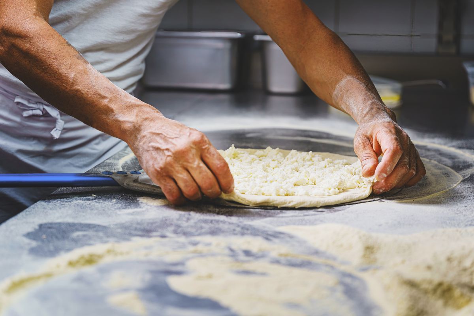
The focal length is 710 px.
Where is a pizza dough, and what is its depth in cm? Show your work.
Pixel: (294, 177)
Edges: (232, 173), (372, 182)
Size in the image = √((372 - 232)² + (182 - 173)²) = 140 px
Physical size ≈ 23.6 cm
Depth = focal length × physical size / size in the image = 710 × 23.6 / 140 = 119.7 cm
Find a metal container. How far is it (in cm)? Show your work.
Pixel: (194, 60)
Edges: (146, 64), (239, 57)
Size in the image = √((239 - 146)² + (64 - 57)²) = 93 px
Physical size ≈ 27.8 cm
Depth = focal length × physical size / size in the image = 710 × 27.8 / 93 = 212.2 cm
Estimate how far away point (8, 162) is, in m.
1.37
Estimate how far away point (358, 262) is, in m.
0.94
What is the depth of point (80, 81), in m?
1.12
